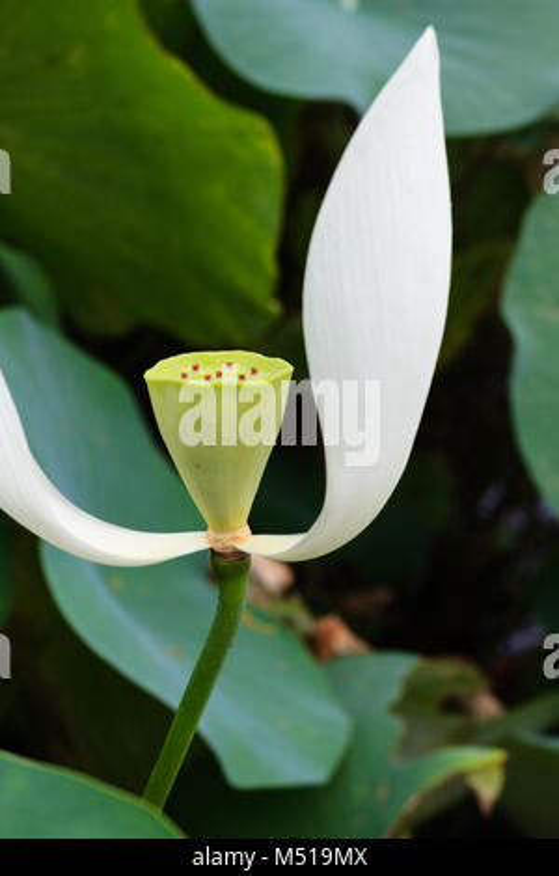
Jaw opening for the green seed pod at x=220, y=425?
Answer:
The real-world width of the green seed pod at x=220, y=425 is close to 29 millimeters.
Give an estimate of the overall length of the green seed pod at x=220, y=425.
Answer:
Measured end to end, the green seed pod at x=220, y=425 is approximately 42 millimeters.
